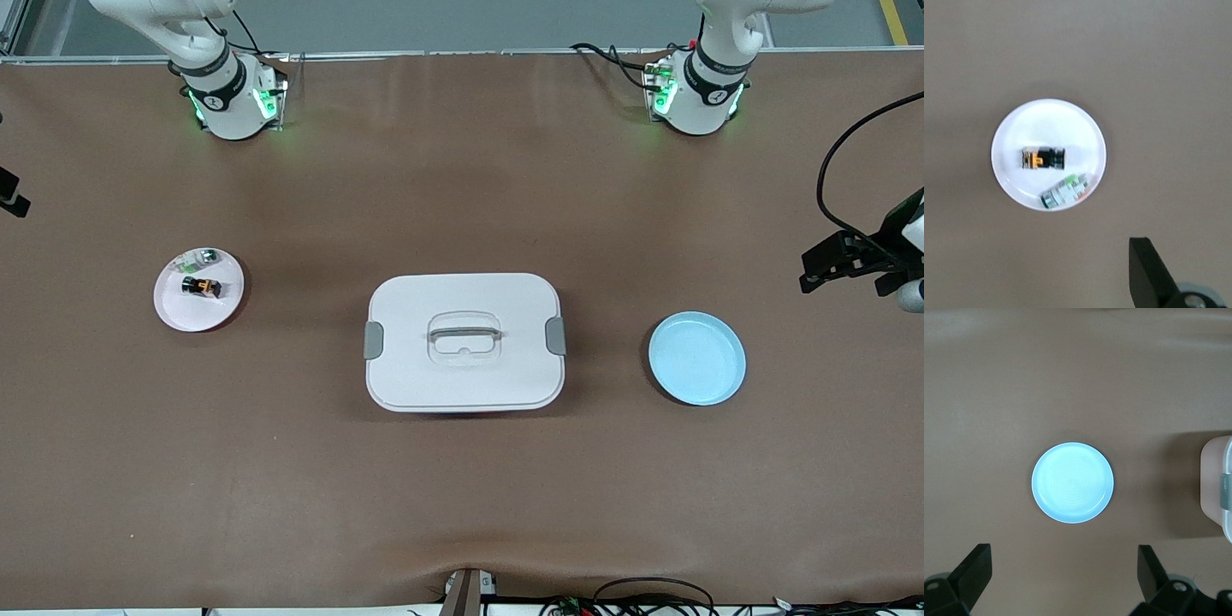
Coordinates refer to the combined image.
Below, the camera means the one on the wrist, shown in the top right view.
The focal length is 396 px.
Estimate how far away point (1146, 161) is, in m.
0.651
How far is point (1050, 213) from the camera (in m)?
0.666
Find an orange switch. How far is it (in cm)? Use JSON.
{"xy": [1044, 159], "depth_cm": 61.4}
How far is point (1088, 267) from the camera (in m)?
0.678
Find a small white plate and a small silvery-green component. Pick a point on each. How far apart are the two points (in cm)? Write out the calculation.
Small white plate: at (1046, 120), depth ~ 64.2 cm
Small silvery-green component: at (1068, 191), depth ~ 62.9 cm
Difference across the image ~ 11.7 cm
Depth difference = 64.2 - 62.9 = 1.3 cm
Total distance = sqrt(difference across the image**2 + depth difference**2) = sqrt(11.7**2 + 1.3**2) = 11.8 cm
